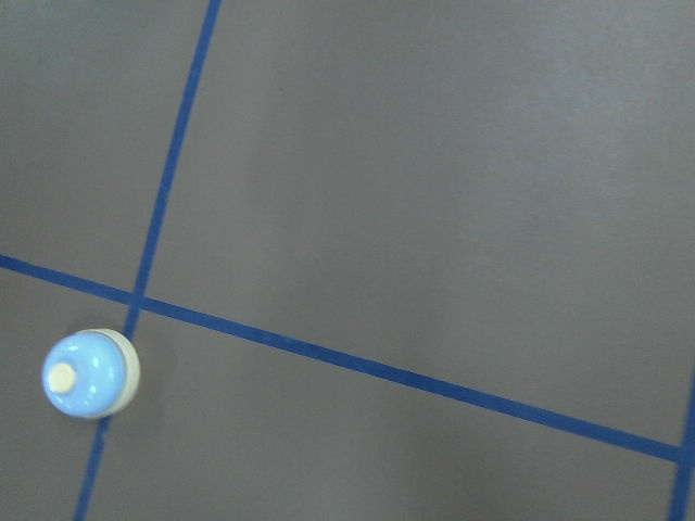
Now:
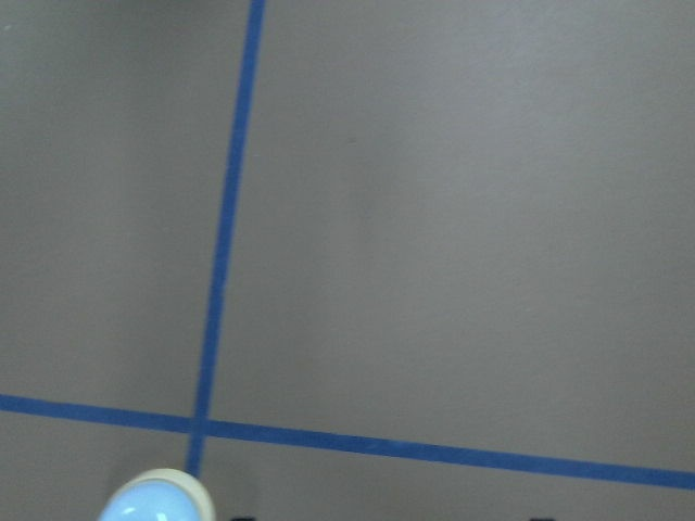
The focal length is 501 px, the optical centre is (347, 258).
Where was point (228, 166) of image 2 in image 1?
[190, 99]
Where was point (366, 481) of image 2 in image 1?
[255, 363]
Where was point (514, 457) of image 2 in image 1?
[377, 362]
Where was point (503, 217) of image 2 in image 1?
[401, 162]
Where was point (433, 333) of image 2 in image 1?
[328, 252]
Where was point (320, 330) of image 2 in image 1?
[239, 237]
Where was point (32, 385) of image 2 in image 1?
[23, 252]
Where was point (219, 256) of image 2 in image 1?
[172, 169]
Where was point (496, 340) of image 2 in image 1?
[379, 264]
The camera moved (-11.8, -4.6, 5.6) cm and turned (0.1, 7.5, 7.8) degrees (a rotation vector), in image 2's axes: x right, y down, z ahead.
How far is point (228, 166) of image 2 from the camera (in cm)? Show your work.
Same point in image 1: (190, 99)
Lens distortion: small
With the camera's turn undone = (190, 99) rotated by (-0.1, -7.5, -7.8) degrees = (93, 120)
Disparity in x = 93 − 228 = -135 px
Pixels from centre = 93 − 347 = -254 px
Depth = (focal length × move right − pixels from centre × move ahead) / disparity = (501 × (-11.8) − (-254) × 5.6) / (-135) = (-5911.8 − (-1422.4)) / (-135) = -4489.4 / (-135) = 33.3 cm
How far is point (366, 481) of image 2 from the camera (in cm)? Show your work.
Same point in image 1: (255, 363)
Lens distortion: small
With the camera's turn undone = (255, 363) rotated by (-0.1, -7.5, -7.8) degrees = (201, 384)
Disparity in x = 201 − 366 = -165 px
Pixels from centre = 201 − 347 = -146 px
Depth = (focal length × move right − pixels from centre × move ahead) / disparity = (501 × (-11.8) − (-146) × 5.6) / (-165) = (-5911.8 − (-817.6)) / (-165) = -5094.2 / (-165) = 30.9 cm
